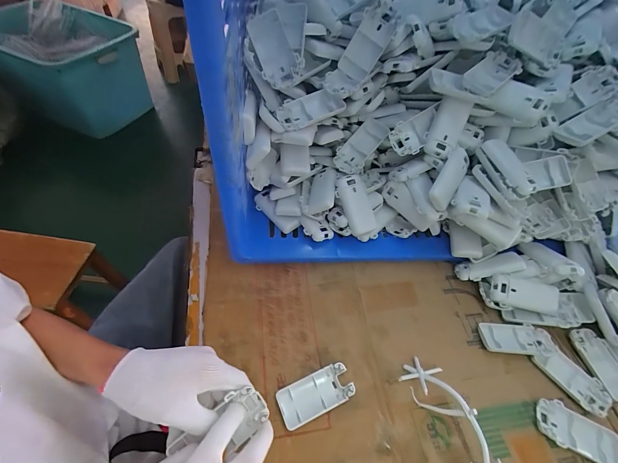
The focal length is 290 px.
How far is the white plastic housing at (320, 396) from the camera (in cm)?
37.7
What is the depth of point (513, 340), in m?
0.42
